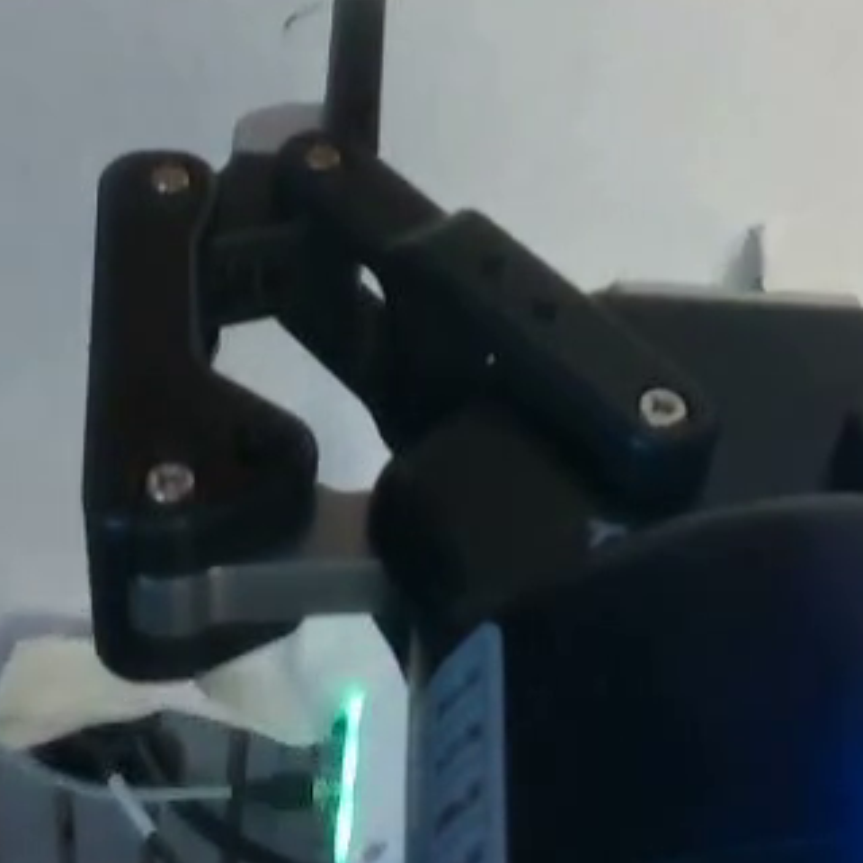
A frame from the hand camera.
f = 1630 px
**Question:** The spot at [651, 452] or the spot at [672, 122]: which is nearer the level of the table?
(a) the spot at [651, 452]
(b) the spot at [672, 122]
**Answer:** b

